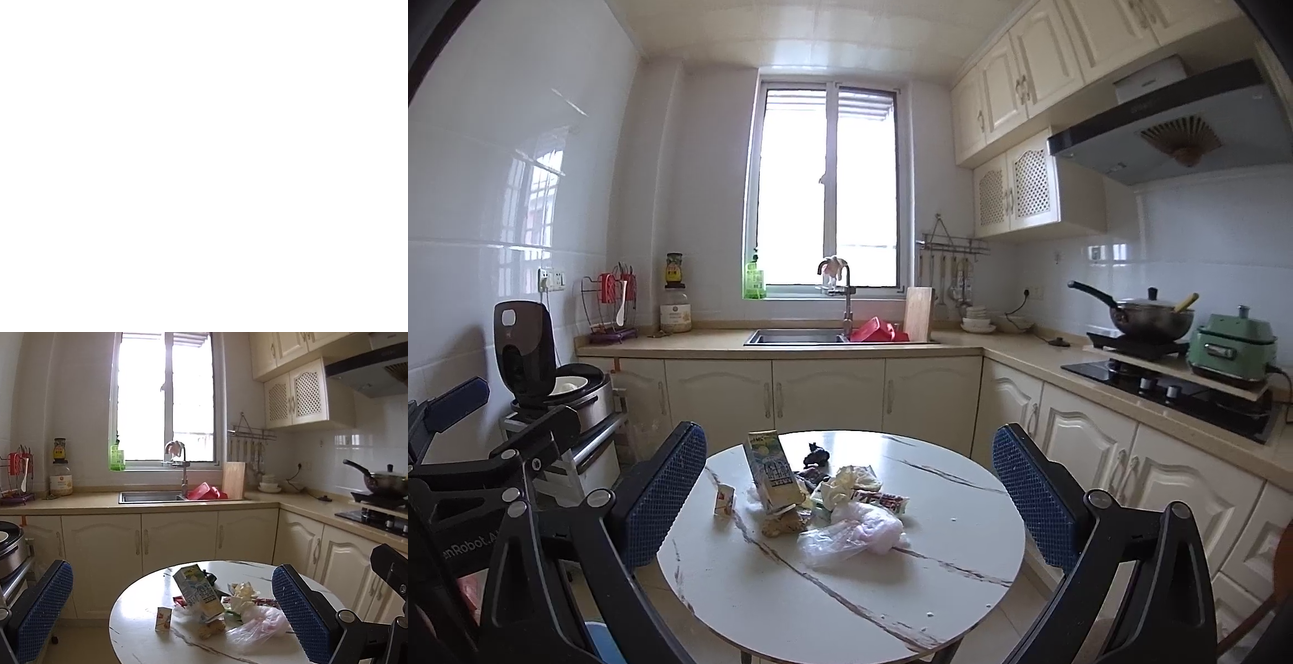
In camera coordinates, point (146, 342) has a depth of 1.81 metres.
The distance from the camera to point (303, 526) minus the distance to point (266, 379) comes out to -0.62 metres.
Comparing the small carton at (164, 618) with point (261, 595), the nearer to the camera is the small carton at (164, 618).
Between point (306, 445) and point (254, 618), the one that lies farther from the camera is point (306, 445).
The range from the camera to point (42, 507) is 1.09 metres.
